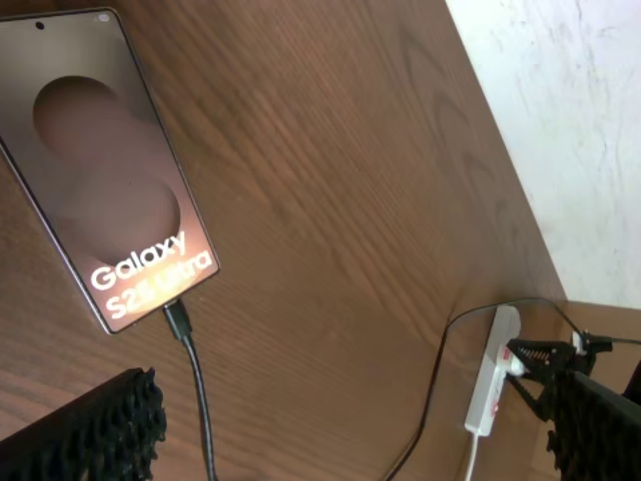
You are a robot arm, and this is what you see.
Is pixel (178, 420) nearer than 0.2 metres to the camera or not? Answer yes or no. no
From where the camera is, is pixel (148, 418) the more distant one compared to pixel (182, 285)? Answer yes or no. no
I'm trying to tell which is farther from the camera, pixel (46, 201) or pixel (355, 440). pixel (355, 440)
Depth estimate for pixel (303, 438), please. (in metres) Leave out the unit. 0.387
